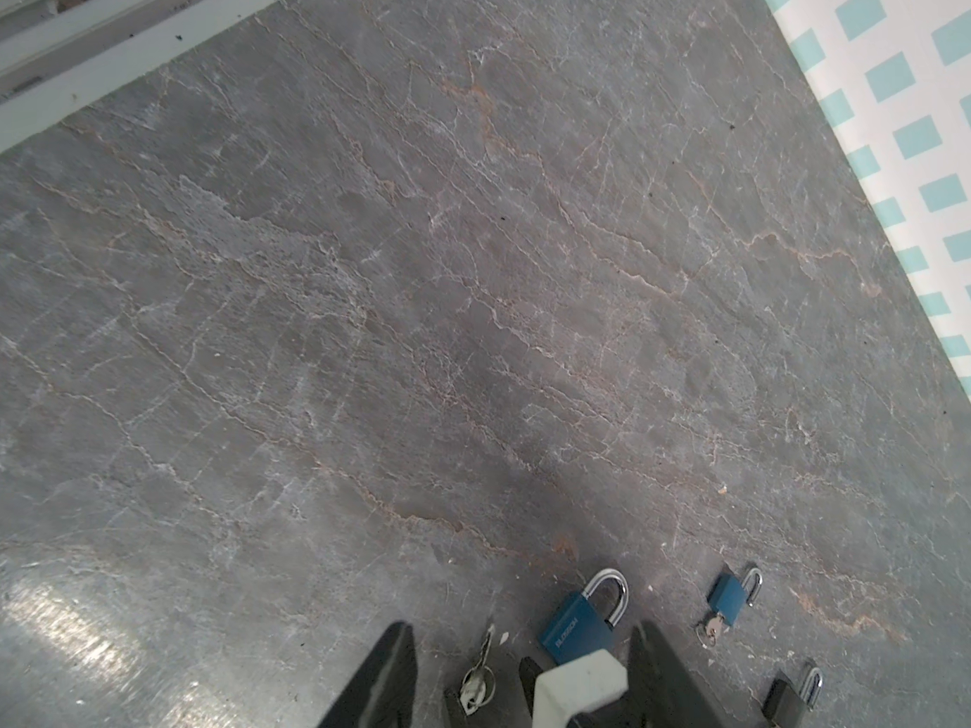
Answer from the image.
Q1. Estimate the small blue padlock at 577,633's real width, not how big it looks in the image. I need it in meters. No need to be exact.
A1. Best guess: 0.04 m.

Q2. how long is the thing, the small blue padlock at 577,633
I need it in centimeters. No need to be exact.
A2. Roughly 6 cm at its longest.

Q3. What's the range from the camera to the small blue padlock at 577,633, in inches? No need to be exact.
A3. Approximately 11 in.

